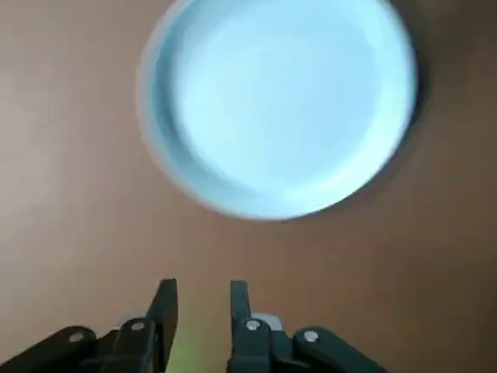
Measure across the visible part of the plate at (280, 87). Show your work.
True span ≈ 19.7 cm
Opposite edges: (138, 92), (416, 92)
Apparent span = 416 - 138 = 278 px
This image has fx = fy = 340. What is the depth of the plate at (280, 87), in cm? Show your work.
Depth = focal length · true span / apparent span = 340 · 19.7 / 278 = 24.1 cm
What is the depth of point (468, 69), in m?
0.222
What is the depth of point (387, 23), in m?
0.209
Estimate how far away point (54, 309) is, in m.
0.386
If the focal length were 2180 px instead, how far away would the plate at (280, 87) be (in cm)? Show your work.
Depth = focal length · true span / apparent span = 2180 · 19.7 / 278 = 154.5 cm
